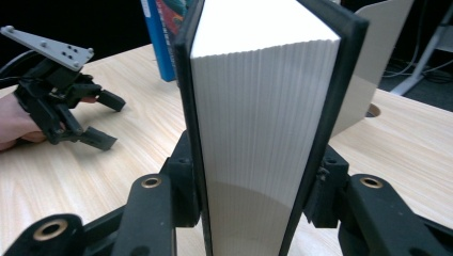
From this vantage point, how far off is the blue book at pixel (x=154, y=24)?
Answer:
40.5 centimeters.
